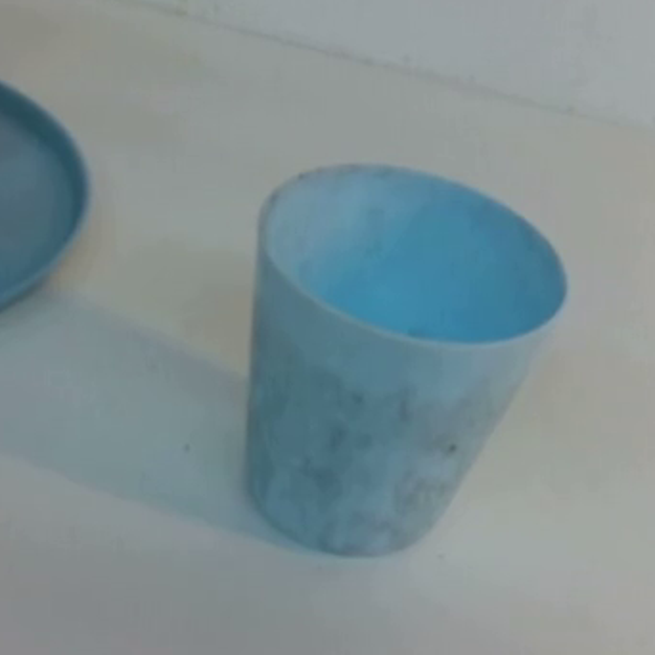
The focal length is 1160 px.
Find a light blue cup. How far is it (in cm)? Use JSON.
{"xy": [391, 361], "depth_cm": 26.6}
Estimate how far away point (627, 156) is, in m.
0.555
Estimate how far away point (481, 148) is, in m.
0.533
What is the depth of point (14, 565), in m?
0.306
